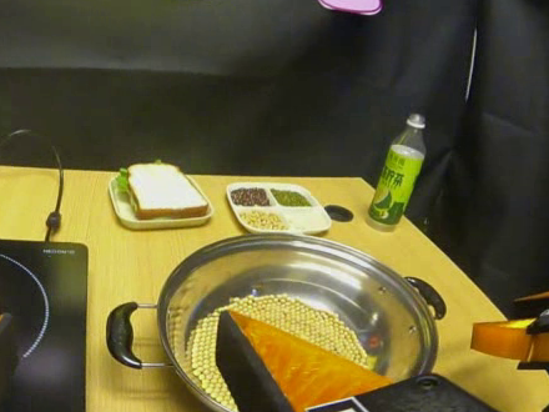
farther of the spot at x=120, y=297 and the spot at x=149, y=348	the spot at x=120, y=297
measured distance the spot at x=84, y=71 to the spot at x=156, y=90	14 centimeters
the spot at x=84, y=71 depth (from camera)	58 centimeters
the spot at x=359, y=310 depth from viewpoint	39 centimeters
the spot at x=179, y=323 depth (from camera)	31 centimeters
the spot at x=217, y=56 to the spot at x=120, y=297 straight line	51 centimeters
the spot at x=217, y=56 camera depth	67 centimeters
